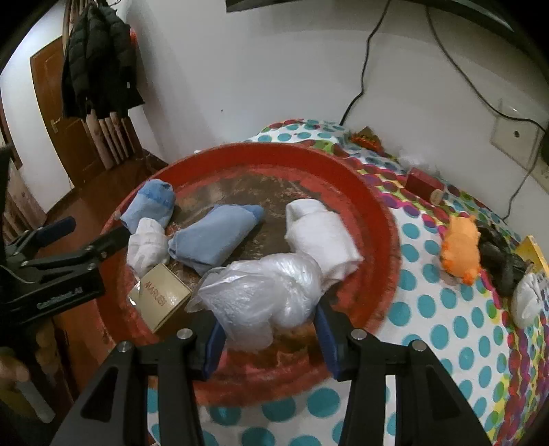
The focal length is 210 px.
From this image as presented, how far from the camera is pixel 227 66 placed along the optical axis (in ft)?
1.534

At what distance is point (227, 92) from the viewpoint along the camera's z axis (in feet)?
1.786

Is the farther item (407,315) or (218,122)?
(218,122)

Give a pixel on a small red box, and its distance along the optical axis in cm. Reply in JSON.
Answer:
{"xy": [423, 185], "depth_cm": 23.5}

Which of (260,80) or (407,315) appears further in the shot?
(260,80)

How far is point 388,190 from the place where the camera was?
0.864 ft

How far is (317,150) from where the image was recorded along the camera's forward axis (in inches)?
10.59

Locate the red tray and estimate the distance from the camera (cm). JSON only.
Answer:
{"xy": [381, 219], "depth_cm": 18.8}

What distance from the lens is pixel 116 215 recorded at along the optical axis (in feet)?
0.707

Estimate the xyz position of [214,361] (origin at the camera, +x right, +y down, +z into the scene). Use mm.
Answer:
(-23, 51, 74)

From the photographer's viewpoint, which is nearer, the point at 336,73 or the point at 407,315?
the point at 407,315

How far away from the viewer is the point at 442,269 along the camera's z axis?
173 mm

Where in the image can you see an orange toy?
[462, 250]

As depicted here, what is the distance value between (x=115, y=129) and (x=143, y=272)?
256.7 centimetres

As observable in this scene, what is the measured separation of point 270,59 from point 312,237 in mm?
477

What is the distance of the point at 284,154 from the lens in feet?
0.978

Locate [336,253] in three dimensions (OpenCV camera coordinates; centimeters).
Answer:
(4.7, 1.2, 14.5)

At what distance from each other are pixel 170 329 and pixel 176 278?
39 mm

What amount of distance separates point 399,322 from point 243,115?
64.9 centimetres

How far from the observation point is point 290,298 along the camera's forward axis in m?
0.099
